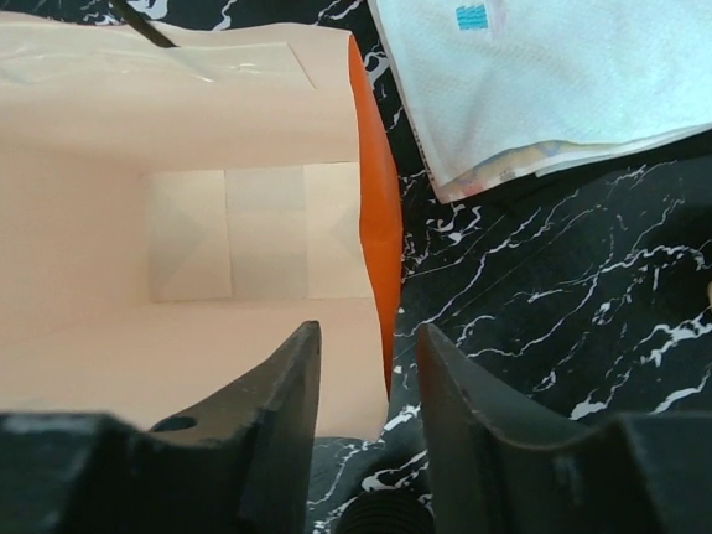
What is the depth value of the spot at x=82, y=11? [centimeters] 40.9 cm.
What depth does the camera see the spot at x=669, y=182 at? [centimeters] Maybe 36.8 cm.
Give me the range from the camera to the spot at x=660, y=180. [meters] It's roughly 0.368 m from the lens.
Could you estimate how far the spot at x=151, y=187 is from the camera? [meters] It's 0.411 m away.
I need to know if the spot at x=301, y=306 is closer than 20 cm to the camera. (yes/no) No
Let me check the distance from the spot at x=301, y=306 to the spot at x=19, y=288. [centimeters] Roughly 18.2 cm.
